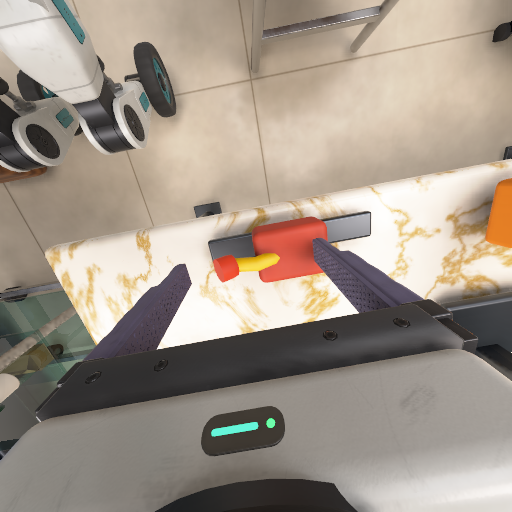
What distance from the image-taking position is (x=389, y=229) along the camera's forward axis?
11.55 inches

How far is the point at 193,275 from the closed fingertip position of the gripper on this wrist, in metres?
0.134

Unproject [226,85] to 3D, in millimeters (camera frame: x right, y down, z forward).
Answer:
(-123, -710, 847)

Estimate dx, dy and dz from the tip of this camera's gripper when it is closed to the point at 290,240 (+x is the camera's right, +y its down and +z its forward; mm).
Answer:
(41, -22, 3)

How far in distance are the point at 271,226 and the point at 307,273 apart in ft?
0.216

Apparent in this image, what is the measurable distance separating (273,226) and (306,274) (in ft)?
0.212

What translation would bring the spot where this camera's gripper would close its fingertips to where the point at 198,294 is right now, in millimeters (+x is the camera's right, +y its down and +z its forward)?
(-84, 54, 109)

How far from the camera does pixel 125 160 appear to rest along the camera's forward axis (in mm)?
926

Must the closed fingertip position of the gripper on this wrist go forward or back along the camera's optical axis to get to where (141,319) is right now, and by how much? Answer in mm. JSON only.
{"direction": "back", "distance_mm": 87}

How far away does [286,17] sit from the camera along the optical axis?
782 mm

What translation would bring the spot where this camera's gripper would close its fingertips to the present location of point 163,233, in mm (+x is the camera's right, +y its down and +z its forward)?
(-123, -37, 75)

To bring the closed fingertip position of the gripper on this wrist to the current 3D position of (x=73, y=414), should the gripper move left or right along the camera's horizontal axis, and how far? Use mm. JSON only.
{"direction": "left", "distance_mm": 48}

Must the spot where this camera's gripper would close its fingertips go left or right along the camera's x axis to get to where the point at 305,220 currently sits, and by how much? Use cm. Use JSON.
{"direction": "right", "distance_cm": 6.0}

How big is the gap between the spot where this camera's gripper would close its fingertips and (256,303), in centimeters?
13.8

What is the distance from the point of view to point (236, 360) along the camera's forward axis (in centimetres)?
6.6

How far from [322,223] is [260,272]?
8.3 centimetres

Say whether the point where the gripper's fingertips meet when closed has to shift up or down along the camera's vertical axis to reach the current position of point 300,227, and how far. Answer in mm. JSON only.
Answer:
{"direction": "up", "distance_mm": 35}

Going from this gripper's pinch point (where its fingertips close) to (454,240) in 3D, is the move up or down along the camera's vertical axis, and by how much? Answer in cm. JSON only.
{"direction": "up", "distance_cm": 2.9}

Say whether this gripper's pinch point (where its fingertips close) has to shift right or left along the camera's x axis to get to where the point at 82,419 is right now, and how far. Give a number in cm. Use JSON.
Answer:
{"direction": "left", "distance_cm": 4.2}

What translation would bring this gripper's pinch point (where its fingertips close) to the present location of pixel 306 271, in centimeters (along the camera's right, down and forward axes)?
(6.1, 1.1, 1.5)
